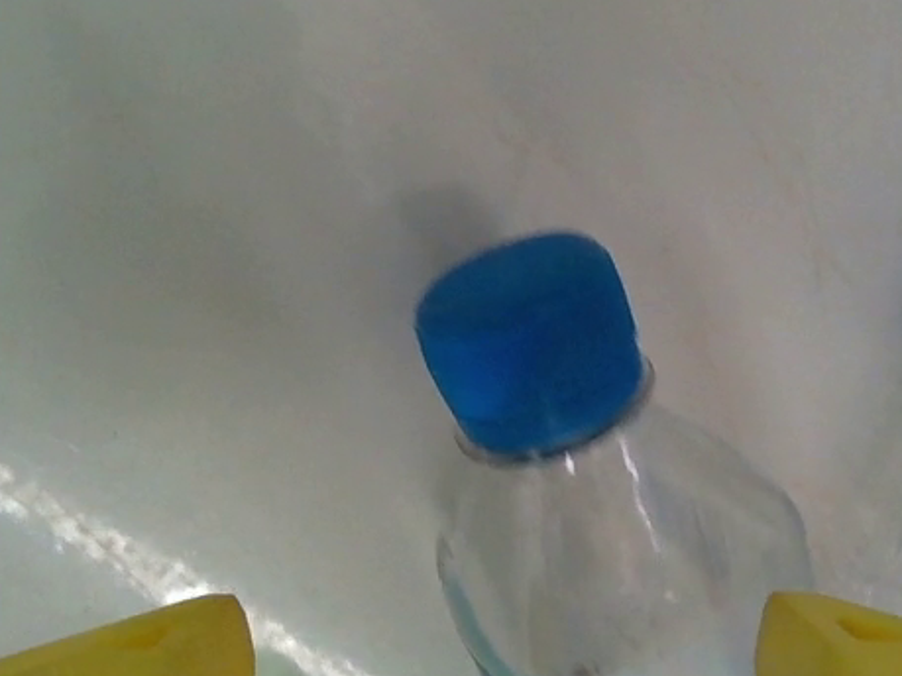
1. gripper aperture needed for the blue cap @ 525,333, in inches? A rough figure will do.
1 in
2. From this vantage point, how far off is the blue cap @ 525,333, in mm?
97 mm
